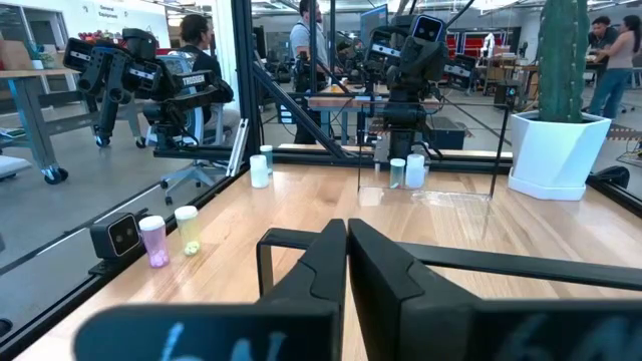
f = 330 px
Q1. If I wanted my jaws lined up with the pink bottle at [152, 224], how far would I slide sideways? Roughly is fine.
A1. left 21 cm

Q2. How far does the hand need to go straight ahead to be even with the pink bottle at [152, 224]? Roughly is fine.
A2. 25 cm

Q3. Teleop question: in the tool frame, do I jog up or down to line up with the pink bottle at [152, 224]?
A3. down

